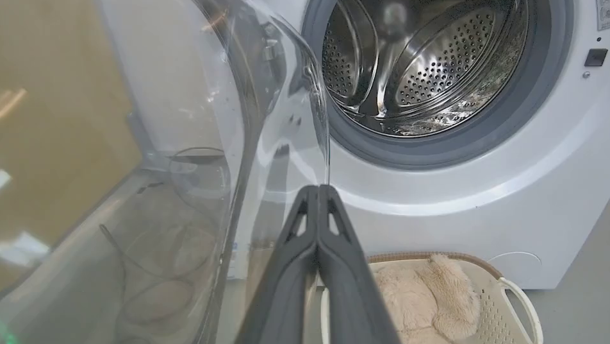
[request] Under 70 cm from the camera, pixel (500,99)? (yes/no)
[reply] yes
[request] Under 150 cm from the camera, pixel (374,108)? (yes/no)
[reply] yes
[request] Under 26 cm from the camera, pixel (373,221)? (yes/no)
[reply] no
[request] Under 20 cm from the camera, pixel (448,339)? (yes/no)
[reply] no
